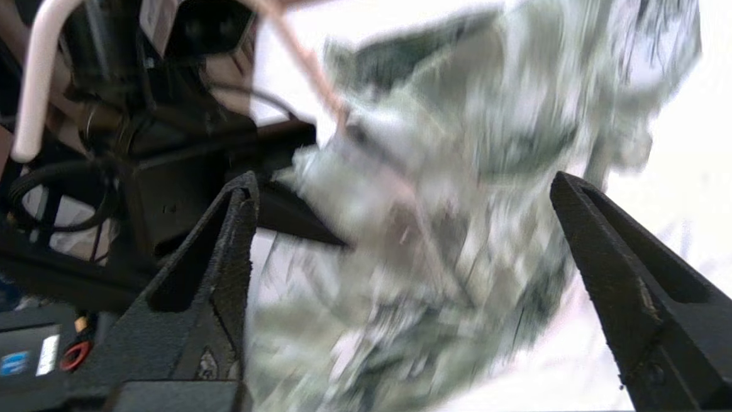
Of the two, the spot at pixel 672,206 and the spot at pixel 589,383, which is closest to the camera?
the spot at pixel 589,383
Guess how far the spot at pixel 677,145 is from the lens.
approx. 51.8 cm
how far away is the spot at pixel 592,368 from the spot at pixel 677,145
approx. 32.5 cm
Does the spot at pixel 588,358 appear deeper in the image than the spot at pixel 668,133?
no
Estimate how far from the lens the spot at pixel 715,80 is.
approx. 55.3 cm
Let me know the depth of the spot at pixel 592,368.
approx. 41.3 cm
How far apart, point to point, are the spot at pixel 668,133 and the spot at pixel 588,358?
approx. 33.4 cm
